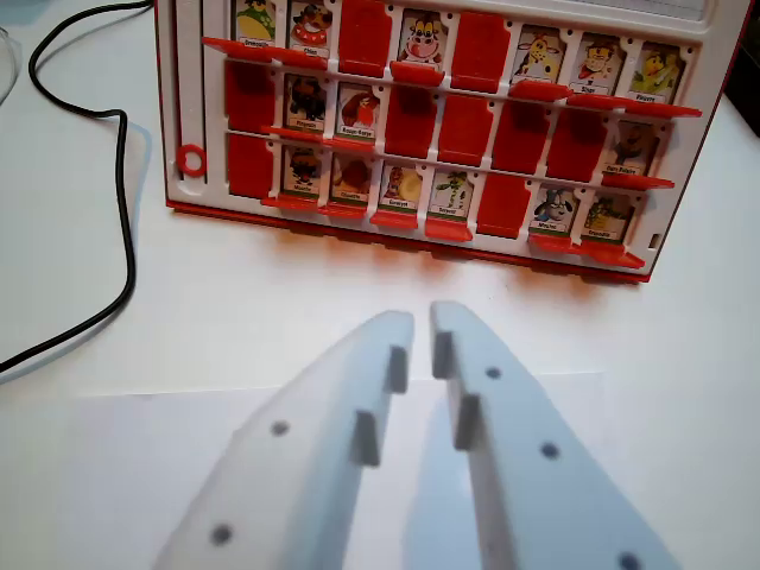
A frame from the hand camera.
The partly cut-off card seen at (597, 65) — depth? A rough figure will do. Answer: 22cm
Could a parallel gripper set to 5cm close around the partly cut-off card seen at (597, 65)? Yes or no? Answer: yes
